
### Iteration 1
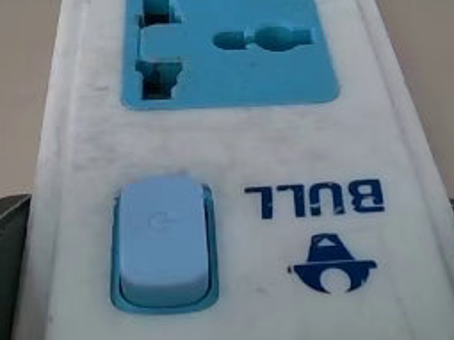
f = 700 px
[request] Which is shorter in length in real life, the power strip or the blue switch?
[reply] blue switch
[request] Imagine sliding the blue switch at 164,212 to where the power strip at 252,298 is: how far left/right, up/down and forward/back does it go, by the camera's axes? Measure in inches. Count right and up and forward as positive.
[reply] [+0.4, -0.4, -0.2]

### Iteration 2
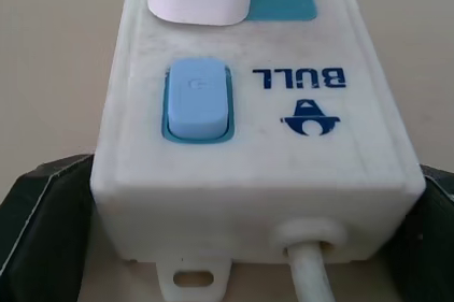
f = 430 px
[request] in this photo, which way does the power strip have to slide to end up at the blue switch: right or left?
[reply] left
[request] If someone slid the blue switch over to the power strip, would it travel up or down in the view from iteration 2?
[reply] down
